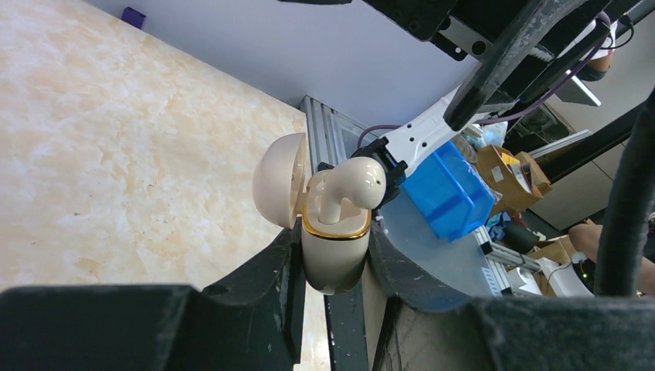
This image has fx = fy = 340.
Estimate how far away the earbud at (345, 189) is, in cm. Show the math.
Real size ≈ 2.0 cm
Opposite edges: (321, 199), (384, 174)
Size in pixels = √((384 − 321)² + (199 − 174)²) = 68 px
Distance from the camera = focal length × real size / size in pixels = 340 × 2.0 / 68 = 10.0 cm
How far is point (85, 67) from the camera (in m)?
0.45
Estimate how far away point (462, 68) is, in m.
0.78
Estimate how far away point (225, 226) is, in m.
0.43
